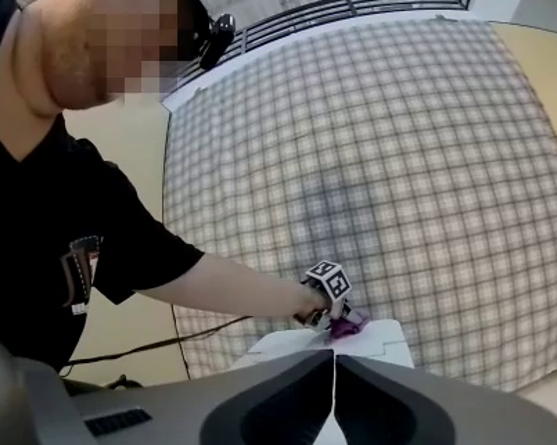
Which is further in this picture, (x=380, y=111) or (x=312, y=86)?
(x=312, y=86)

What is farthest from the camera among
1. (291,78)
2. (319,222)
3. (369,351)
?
(291,78)

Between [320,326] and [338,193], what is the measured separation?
0.445 m

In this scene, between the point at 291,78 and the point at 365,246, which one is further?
the point at 291,78

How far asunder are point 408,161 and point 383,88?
1.136 feet

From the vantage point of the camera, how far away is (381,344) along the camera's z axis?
35.8 centimetres

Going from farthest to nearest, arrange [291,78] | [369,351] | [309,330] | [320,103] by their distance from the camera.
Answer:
[291,78] → [320,103] → [309,330] → [369,351]

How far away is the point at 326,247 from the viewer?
69.2cm

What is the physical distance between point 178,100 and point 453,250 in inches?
68.41

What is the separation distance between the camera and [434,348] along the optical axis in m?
0.477

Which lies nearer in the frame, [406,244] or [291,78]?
[406,244]

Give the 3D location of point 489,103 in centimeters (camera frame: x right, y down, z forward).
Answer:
(77.9, -52.3, 51.0)

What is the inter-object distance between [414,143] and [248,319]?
3.012 feet

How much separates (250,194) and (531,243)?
3.568 feet

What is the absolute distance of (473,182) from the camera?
0.511 m

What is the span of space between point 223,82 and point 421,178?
1163mm

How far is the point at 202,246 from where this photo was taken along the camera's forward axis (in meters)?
0.976

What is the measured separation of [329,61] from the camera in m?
0.837

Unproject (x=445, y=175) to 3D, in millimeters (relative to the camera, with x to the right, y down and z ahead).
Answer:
(547, -181, 558)

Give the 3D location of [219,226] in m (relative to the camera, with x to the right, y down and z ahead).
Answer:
(-0.256, 0.016, 0.934)

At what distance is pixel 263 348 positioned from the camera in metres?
0.501

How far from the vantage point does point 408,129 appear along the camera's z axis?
0.638 meters

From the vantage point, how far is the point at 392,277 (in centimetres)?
58.1
